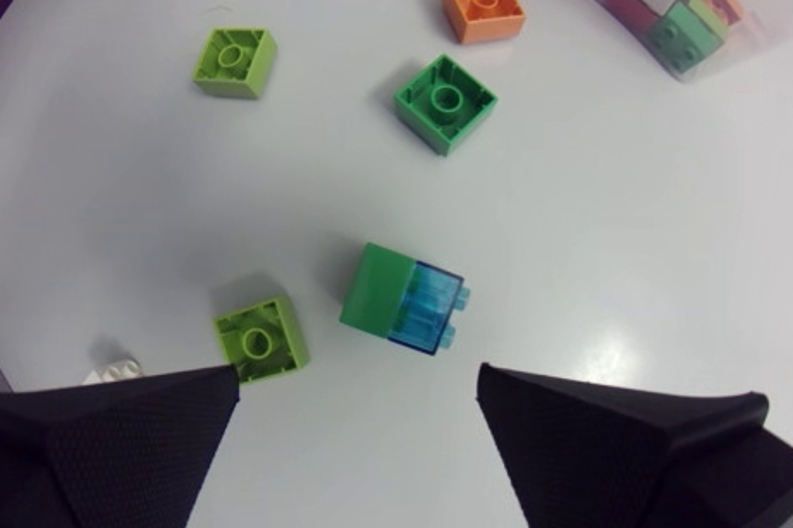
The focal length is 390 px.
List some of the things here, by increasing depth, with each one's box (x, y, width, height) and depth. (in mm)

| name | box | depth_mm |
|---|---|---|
| green and blue block | [339, 243, 131, 111] | 142 |
| lime green toy block | [339, 243, 77, 96] | 142 |
| green toy block | [394, 55, 103, 100] | 160 |
| green toy block | [215, 296, 95, 88] | 165 |
| green toy block | [193, 28, 84, 70] | 168 |

